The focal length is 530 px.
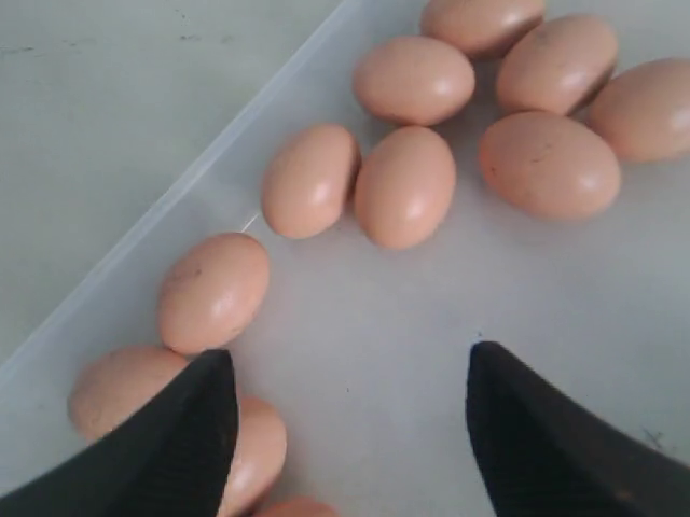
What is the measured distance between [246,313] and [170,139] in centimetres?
13.4

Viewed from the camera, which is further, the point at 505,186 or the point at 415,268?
the point at 415,268

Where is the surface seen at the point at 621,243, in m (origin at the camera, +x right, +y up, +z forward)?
(0.124, -0.003, 0.239)

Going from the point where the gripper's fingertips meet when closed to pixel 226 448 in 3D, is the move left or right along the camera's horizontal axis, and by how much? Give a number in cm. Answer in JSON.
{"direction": "left", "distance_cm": 2.6}

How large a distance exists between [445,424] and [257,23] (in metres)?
0.249

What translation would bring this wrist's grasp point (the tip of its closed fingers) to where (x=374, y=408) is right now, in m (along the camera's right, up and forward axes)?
(0.012, -0.042, 0.115)

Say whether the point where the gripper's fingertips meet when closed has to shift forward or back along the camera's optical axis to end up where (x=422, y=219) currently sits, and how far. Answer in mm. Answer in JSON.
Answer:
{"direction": "forward", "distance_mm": 99}

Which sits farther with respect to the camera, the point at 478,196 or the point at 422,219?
the point at 478,196

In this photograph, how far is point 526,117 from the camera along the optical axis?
22.1cm

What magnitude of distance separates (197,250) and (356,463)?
0.375ft

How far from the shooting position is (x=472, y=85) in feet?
0.822

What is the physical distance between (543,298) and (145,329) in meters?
0.191

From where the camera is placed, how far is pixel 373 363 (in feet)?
0.792

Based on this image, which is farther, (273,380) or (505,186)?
(273,380)

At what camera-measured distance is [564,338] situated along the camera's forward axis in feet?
0.756

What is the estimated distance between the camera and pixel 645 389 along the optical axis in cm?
21.8

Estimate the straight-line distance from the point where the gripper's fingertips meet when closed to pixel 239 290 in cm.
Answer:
11.2

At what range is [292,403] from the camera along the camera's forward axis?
0.793ft

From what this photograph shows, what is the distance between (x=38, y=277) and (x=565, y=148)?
0.269 meters

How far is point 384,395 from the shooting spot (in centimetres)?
23.6

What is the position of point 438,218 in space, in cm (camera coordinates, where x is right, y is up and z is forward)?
(4.0, 0.8, 22.2)

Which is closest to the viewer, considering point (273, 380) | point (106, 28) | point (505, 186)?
point (505, 186)

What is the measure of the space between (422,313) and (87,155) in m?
0.213

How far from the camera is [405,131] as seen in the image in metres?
0.233

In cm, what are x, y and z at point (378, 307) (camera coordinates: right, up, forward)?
(1.7, -3.3, 24.9)

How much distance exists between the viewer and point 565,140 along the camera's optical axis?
0.693 ft

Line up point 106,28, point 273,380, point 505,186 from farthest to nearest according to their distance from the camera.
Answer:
point 106,28 > point 273,380 > point 505,186
